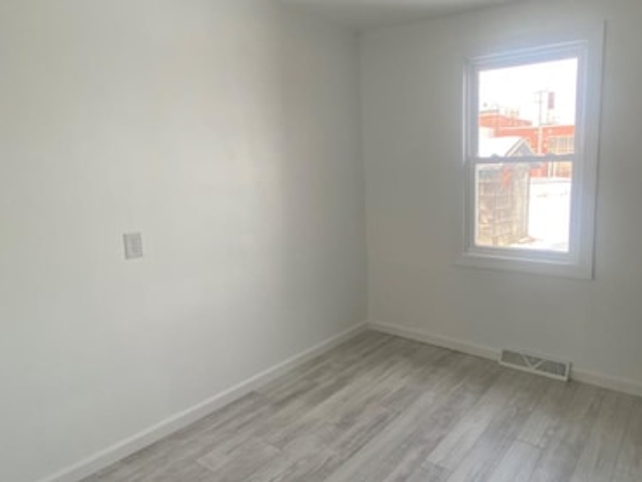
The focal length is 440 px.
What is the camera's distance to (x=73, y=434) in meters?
2.31

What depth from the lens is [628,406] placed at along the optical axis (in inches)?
90.6

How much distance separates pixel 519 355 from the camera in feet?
9.52

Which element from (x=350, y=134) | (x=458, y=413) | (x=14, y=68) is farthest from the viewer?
(x=350, y=134)

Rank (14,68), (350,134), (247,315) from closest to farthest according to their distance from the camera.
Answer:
(14,68)
(247,315)
(350,134)

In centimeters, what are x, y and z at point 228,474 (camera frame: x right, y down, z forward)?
(-40, 109, 223)

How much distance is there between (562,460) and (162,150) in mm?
2531

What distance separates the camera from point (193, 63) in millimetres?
2557

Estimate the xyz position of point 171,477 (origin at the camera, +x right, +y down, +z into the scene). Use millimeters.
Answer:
(-657, 1102, 2265)

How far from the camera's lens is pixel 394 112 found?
3.35m

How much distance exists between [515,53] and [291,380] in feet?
8.58

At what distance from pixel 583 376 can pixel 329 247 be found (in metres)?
2.00

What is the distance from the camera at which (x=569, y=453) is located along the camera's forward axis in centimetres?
201

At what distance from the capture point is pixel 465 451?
214cm

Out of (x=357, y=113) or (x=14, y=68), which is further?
(x=357, y=113)

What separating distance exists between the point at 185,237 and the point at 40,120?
2.67 feet

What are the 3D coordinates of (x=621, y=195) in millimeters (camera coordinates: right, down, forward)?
(1779, -268, 2320)

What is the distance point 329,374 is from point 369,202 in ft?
4.61

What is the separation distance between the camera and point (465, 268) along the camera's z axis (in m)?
3.14

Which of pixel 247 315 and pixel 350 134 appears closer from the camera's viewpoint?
pixel 247 315

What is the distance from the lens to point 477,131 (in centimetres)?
298

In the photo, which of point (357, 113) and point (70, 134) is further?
point (357, 113)

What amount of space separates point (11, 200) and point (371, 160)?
2.27 metres
